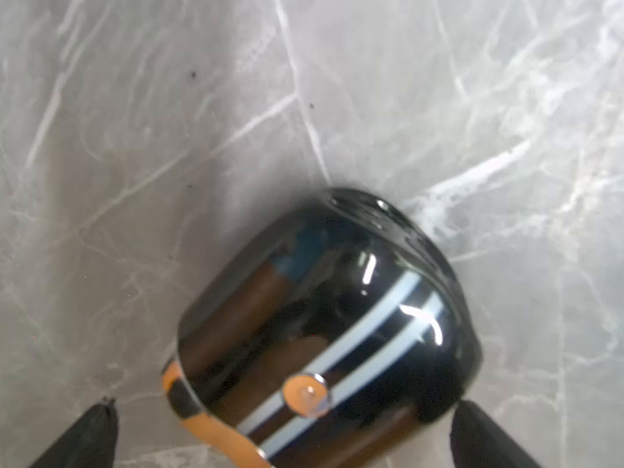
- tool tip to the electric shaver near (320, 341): 27 mm
